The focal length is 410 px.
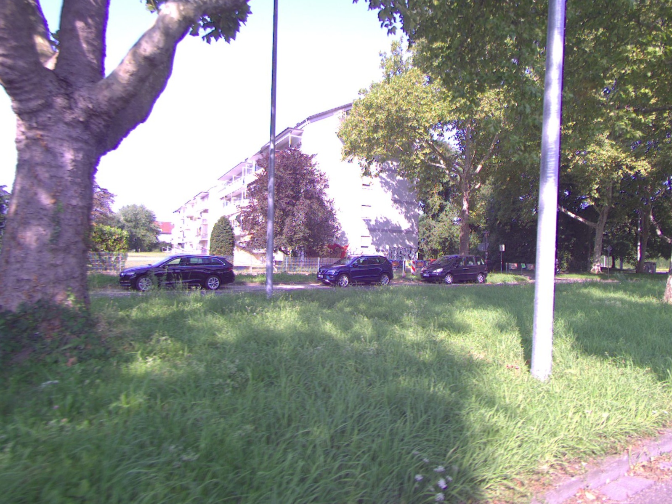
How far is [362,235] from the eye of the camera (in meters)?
38.5

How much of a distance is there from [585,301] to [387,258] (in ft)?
76.3

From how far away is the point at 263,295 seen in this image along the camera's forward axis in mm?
9688

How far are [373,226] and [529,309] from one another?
1231 inches

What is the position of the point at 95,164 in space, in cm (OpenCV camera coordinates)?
(-272, -95, 471)

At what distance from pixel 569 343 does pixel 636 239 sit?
63865 mm

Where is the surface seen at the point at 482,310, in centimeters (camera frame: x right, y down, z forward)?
(286, 109, 804)

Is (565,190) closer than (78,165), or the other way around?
(78,165)

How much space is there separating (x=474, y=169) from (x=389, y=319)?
24610 mm

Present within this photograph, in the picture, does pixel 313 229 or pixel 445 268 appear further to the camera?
pixel 313 229

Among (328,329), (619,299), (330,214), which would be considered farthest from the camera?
(330,214)

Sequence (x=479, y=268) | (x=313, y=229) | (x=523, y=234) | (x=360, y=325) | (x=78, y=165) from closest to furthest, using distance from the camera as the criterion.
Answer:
1. (x=78, y=165)
2. (x=360, y=325)
3. (x=479, y=268)
4. (x=313, y=229)
5. (x=523, y=234)

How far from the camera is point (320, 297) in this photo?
31.9 feet

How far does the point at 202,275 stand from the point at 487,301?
1231cm

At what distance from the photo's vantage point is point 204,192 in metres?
77.8

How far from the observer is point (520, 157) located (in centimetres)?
739

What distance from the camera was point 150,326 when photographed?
590cm

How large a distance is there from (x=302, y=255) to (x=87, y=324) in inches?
1237

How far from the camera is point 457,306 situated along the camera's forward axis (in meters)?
9.11

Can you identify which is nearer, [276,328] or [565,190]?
[276,328]

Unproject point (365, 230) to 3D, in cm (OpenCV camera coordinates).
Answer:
(276, -190, 3852)

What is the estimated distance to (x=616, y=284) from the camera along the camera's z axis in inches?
599

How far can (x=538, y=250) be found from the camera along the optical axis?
46.7 m
